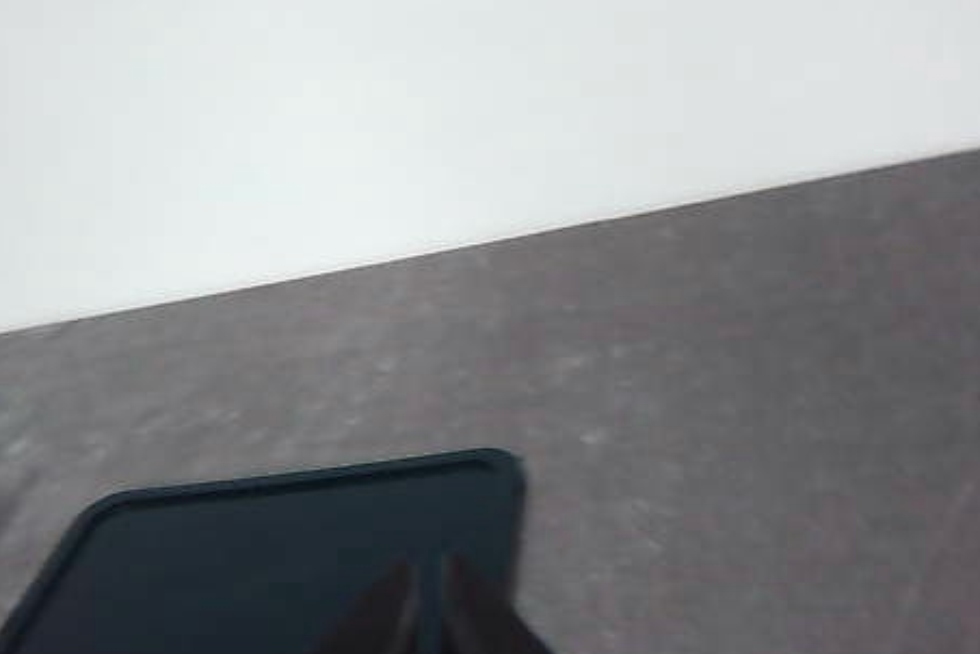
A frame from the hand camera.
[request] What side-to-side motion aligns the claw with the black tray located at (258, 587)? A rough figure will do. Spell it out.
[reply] Left: eight centimetres
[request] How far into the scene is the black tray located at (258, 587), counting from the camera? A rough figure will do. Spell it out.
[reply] Forty-eight centimetres
